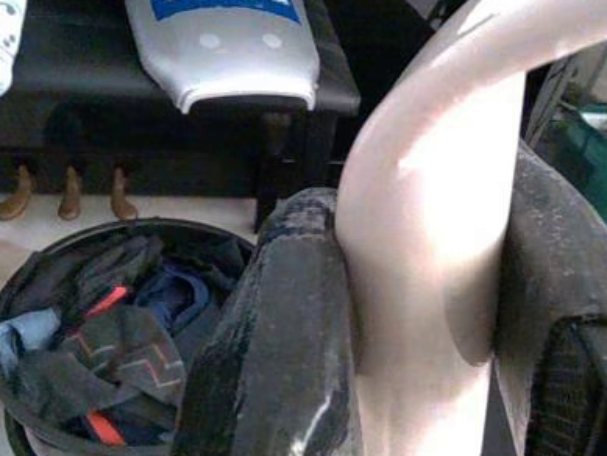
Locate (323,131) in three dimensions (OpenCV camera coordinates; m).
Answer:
(0.022, -0.102, 0.660)

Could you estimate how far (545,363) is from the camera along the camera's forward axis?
6.3 centimetres

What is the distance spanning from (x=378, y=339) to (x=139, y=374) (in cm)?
52.9

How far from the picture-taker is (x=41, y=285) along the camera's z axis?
630mm

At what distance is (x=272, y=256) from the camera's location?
71mm

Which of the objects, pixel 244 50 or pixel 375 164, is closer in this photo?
pixel 375 164

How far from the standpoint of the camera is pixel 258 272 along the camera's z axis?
70mm

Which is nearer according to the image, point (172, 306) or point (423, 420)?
point (423, 420)

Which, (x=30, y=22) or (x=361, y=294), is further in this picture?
(x=30, y=22)

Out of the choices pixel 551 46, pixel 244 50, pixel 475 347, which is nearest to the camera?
pixel 551 46

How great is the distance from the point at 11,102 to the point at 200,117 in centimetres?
16.6

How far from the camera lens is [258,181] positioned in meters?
1.06

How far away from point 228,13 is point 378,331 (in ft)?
1.92

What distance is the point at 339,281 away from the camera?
6.8cm

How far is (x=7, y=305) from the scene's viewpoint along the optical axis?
2.009ft

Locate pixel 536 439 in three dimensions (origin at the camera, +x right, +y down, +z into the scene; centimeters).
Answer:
(2.6, 2.4, 6.9)

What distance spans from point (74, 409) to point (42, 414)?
2.7cm

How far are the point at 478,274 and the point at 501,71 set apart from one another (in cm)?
2.6

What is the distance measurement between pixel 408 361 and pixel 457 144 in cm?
3.3

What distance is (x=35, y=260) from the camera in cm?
65.2

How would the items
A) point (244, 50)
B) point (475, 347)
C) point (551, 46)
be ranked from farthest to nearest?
point (244, 50)
point (475, 347)
point (551, 46)

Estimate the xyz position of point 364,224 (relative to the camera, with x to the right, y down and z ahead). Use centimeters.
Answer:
(0.7, -0.1, 7.0)

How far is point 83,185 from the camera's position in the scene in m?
1.06
